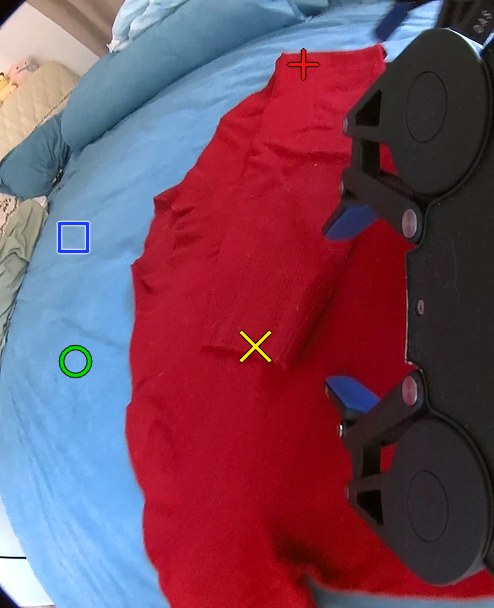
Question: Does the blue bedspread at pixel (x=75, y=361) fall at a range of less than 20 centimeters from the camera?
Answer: no

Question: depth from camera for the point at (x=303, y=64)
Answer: about 26.6 centimeters

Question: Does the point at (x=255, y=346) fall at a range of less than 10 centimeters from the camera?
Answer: no

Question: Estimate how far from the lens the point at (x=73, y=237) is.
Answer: about 44.5 centimeters

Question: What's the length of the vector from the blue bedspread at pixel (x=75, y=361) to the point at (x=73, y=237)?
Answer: about 28.5 centimeters

